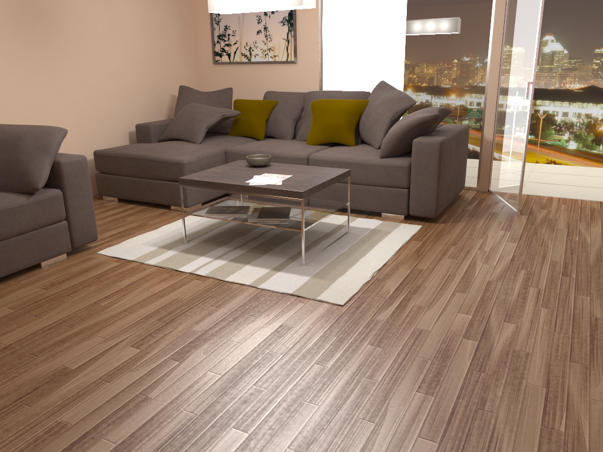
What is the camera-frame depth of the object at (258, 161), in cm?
453.2
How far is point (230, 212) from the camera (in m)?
4.211
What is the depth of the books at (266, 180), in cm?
400.0
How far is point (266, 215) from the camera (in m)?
4.120
